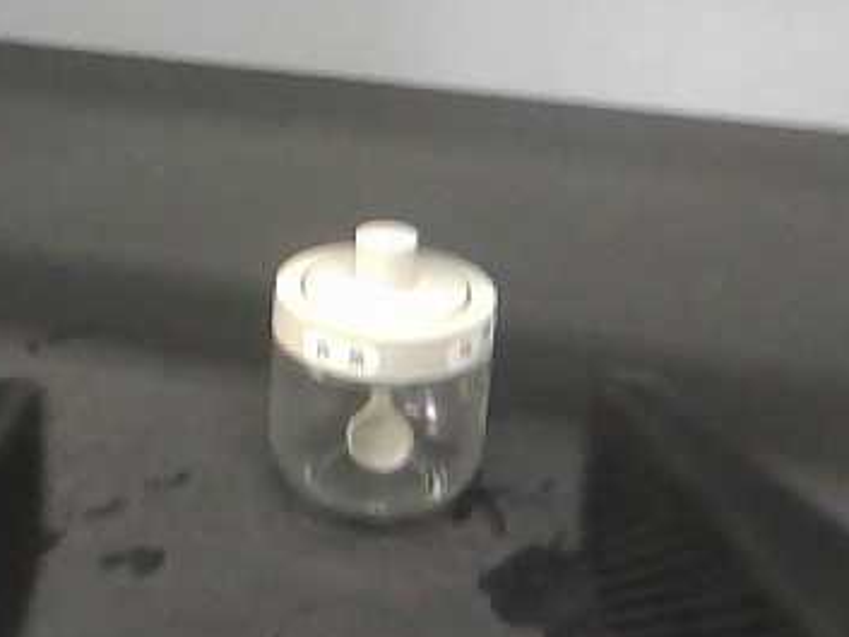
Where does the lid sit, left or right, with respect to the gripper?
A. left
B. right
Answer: B.
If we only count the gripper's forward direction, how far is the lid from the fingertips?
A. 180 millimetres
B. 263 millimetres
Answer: B.
